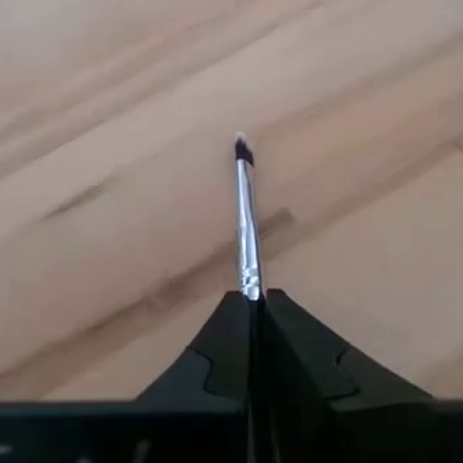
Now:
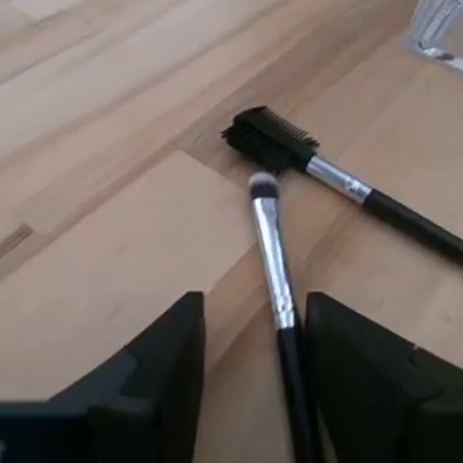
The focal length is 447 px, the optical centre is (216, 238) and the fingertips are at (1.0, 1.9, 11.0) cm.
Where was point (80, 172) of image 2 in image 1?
[341, 160]
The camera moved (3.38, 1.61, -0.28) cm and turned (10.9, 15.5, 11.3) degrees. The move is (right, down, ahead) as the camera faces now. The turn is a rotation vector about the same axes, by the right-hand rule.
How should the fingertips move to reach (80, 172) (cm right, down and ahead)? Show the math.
Same point in image 1: (341, 160)
Lens distortion: small
Corrected for the turn = (341, 160) rotated by (-10.9, -15.5, -11.3) degrees = (208, 237)
Shift in x = 208 - 80 = 128 px
Pixels from centre = 208 - 216 = -8 px
Depth = (focal length × move right - pixels from centre × move ahead) / shift = (447 × 3.38 - (-8) × (-0.28)) / 128 = (1510.86 - 2.24) / 128 = 1508.62 / 128 = 11.8 cm
Right of the camera = (x - centre x) × depth / focal length = (80 - 216) × 11.8 / 447 = -3.6 cm
Down from the camera = (y - centre y) × depth / focal length = (172 - 238) × 11.8 / 447 = -1.7 cm
From the fingertips = (right, down, depth) - fingertips = (-3.6, -1.7, 11.8) - (1.0, 1.9, 11.0) = (-4.6, -3.6, 0.8) cm
Between the fingers? no
